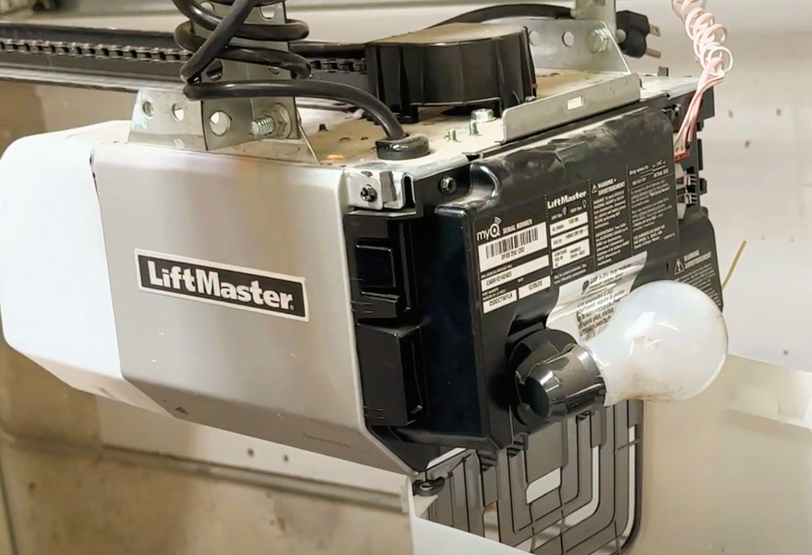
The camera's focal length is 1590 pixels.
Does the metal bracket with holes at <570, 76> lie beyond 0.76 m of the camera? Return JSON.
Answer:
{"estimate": true}
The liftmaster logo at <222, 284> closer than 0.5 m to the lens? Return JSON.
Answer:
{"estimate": false}
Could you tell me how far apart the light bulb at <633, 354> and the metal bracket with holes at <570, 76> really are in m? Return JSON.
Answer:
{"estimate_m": 0.212}
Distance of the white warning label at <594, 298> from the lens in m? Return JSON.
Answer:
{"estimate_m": 0.925}
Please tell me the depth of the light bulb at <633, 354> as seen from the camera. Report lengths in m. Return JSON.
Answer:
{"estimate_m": 0.888}
